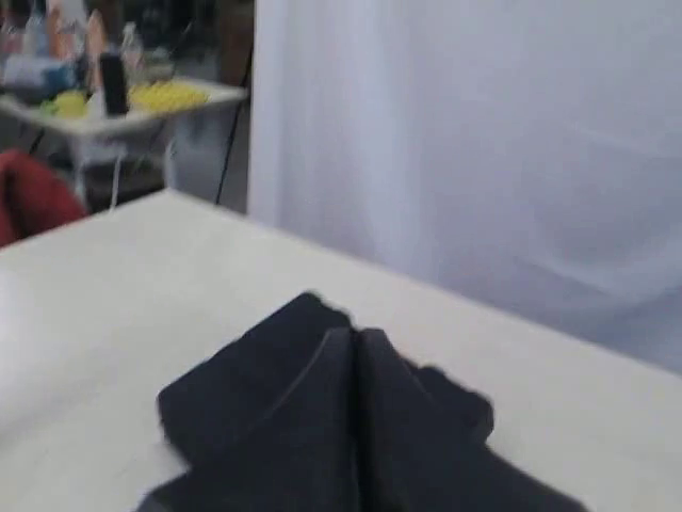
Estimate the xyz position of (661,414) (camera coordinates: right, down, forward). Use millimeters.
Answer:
(375, 208, 619)

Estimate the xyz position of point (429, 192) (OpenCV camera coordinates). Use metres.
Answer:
(0.191, -0.092, 1.116)

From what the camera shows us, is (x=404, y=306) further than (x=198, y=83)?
No

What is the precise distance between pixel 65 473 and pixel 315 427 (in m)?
0.555

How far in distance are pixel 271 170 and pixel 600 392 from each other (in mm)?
860

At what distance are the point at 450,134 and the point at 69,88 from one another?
155.3cm

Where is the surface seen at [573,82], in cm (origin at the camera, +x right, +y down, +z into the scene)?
(40.4, -26.5, 91.7)

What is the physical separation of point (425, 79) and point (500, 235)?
1.151ft

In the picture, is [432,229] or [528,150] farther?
[432,229]

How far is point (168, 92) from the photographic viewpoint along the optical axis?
6.478 feet

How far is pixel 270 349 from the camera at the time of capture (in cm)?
58.5

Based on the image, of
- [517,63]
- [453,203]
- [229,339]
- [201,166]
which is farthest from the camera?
[201,166]

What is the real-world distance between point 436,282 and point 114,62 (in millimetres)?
1247

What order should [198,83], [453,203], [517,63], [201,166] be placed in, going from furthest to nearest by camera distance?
[201,166], [198,83], [453,203], [517,63]

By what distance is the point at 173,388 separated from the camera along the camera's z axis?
55.4cm

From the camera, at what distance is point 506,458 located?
21.79 inches

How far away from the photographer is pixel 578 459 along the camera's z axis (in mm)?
557

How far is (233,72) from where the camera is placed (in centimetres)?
363.4

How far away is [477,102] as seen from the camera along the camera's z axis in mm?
1000

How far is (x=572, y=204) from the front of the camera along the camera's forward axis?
1.006 metres

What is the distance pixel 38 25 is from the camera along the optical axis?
227.9 centimetres

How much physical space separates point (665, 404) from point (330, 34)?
0.848 metres

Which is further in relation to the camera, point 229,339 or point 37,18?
point 37,18
